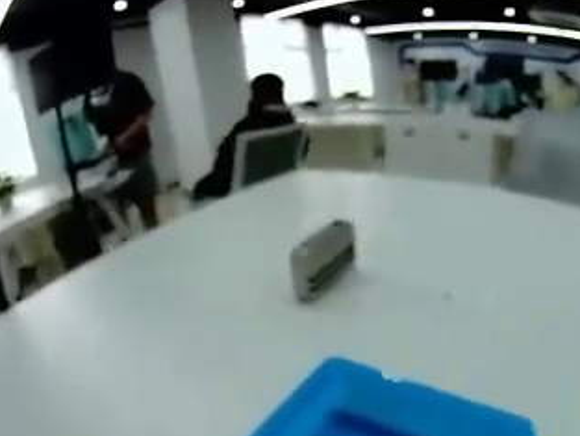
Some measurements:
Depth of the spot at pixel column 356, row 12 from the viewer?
5.43m
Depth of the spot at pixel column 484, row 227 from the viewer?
0.65m
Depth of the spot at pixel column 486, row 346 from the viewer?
0.35m
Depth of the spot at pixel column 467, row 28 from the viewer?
5.08m
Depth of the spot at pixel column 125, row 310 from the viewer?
0.53m
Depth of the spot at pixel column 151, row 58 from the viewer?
4.11m
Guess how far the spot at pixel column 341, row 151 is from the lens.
3.54m
